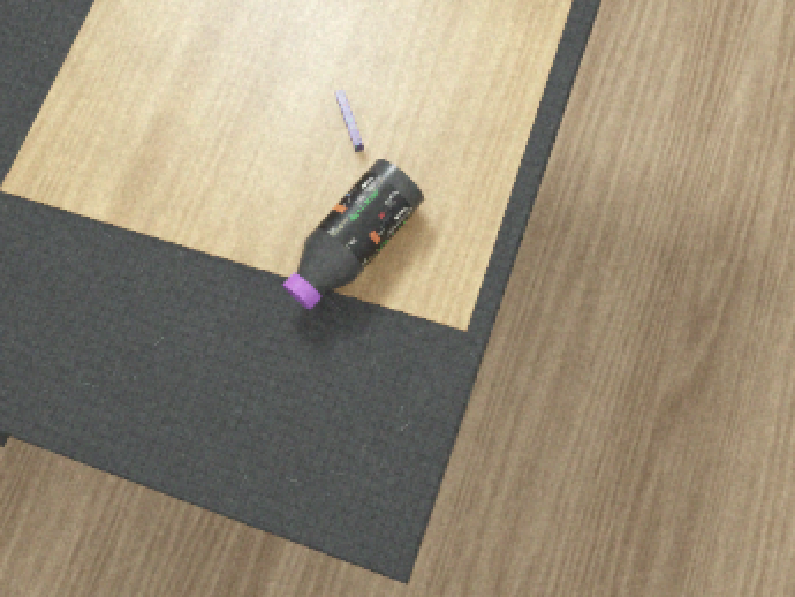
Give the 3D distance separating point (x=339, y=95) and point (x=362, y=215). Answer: Roughly 137 millimetres
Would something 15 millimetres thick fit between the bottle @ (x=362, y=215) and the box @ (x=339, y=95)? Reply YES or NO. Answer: YES
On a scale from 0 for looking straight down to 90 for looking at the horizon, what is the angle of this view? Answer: Roughly 18°
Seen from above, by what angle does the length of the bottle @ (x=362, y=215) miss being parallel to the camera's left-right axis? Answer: Roughly 50°
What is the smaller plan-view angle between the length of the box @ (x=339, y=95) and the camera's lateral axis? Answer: Roughly 72°
